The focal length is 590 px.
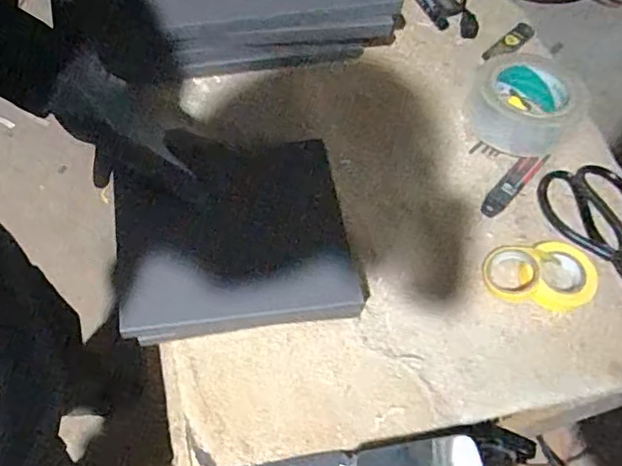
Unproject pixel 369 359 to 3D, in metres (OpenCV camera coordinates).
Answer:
(0.051, 0.112, 0.528)

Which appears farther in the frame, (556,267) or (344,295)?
(556,267)

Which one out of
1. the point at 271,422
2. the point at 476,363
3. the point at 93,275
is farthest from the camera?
the point at 93,275

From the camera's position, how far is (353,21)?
0.654m

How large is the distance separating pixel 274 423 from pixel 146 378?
1023 millimetres

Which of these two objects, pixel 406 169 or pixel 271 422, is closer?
pixel 271 422

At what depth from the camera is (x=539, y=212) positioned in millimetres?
631

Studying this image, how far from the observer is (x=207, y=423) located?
1.577 ft

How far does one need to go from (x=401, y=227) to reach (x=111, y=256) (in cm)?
109.5

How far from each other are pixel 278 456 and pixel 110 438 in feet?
3.235

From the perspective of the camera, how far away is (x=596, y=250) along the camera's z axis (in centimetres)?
61.2

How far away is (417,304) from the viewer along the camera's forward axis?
56.5 centimetres

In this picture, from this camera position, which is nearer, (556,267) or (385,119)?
(556,267)

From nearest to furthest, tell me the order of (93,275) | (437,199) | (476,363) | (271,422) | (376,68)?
(271,422), (476,363), (437,199), (376,68), (93,275)

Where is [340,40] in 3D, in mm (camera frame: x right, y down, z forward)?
(31, -215, 673)

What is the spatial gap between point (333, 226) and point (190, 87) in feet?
0.811

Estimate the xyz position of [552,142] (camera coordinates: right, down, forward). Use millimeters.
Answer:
(250, -94, 656)

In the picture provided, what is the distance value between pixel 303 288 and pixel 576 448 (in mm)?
1224

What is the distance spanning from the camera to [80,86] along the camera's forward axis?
445 millimetres

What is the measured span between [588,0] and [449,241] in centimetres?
182.3

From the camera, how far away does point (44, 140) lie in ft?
5.434

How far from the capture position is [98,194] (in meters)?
1.620

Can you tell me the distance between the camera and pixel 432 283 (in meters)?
0.579
